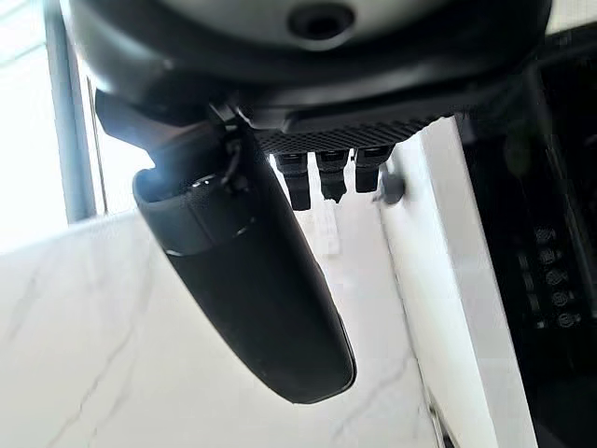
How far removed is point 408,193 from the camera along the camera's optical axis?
434 millimetres

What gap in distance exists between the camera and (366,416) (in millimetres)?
728

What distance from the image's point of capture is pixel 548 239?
316 millimetres

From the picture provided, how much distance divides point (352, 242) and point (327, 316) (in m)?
0.71

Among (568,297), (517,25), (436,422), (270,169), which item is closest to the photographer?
(517,25)

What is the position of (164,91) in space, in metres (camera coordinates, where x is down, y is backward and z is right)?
(-0.024, -0.048, -0.022)

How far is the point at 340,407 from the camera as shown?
2.440 ft

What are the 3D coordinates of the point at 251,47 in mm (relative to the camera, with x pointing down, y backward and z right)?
(-29, -44, -7)

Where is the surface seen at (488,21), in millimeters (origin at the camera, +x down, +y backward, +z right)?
(-33, -44, 30)

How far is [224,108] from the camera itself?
53mm

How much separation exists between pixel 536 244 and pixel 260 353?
0.36 metres

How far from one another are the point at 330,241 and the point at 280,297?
2.338ft

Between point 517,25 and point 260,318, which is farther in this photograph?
point 260,318

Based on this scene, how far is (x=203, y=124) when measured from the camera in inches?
2.13

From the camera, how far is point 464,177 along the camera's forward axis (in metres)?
0.31

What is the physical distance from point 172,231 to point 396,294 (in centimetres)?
75.8

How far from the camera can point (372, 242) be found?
0.77 meters

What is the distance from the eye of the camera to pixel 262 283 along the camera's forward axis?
68 mm

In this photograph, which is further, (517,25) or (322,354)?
(322,354)

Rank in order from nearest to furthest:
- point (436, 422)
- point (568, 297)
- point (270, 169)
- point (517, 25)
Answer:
point (517, 25), point (270, 169), point (568, 297), point (436, 422)

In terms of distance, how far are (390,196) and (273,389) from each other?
0.40 meters

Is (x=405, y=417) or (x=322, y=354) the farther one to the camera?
(x=405, y=417)

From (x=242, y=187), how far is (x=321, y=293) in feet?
0.12
